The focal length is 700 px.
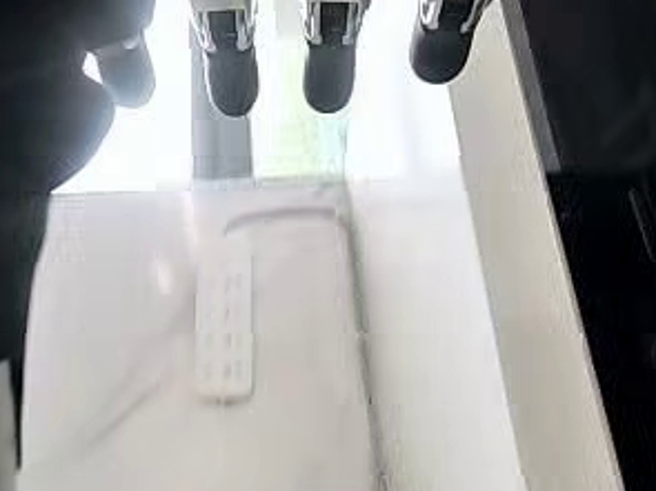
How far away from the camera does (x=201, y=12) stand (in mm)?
158

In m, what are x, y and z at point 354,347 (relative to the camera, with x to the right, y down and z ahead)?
(0.031, 0.124, 0.871)

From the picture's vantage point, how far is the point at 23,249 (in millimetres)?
65

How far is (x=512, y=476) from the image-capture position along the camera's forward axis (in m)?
0.342

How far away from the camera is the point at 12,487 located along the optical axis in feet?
0.262

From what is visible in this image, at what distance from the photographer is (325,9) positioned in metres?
0.162

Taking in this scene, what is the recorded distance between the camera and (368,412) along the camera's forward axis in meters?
0.846

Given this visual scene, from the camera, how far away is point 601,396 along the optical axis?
1.182 feet

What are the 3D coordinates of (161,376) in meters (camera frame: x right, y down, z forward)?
(-0.204, 0.160, 0.851)

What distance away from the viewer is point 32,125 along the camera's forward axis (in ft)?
0.194

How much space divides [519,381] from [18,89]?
315mm

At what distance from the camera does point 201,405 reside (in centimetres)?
84.2

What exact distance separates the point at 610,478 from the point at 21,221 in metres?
0.323

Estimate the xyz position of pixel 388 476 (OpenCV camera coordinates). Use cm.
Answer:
(6.4, 25.7, 81.5)
